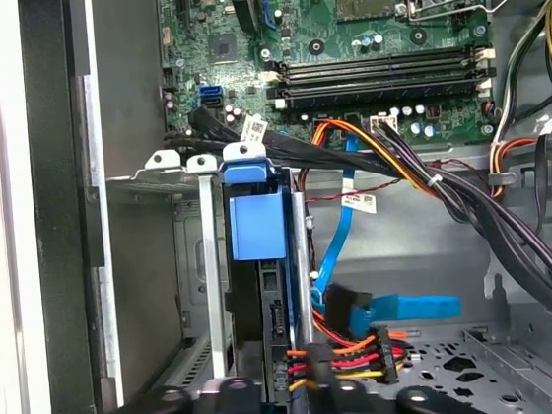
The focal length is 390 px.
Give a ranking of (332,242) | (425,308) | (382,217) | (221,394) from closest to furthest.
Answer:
(221,394), (425,308), (332,242), (382,217)

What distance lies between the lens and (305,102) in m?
0.28

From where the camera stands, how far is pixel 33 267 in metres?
0.33

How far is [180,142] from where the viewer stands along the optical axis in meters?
0.26

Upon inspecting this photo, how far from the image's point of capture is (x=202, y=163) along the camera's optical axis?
0.16 meters

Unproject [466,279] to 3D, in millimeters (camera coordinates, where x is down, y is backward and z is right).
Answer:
(57, -309, 148)

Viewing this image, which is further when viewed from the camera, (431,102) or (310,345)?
(431,102)

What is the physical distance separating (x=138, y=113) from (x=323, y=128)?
0.392 ft

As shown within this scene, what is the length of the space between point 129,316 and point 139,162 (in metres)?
0.09

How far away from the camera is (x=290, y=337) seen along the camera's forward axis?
0.546 ft

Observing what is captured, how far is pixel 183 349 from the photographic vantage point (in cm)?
29.2

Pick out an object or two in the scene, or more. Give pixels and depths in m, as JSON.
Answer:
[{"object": "seated disk", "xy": [257, 226], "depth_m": 0.159}]

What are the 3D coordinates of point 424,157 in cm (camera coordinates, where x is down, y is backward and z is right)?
(-3.8, -30.0, 11.2)

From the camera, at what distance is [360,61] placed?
290 mm

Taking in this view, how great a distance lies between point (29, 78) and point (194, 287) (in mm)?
207

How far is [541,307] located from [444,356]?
0.07 metres

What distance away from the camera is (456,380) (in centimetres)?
23.8

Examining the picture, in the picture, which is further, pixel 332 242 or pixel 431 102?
pixel 431 102
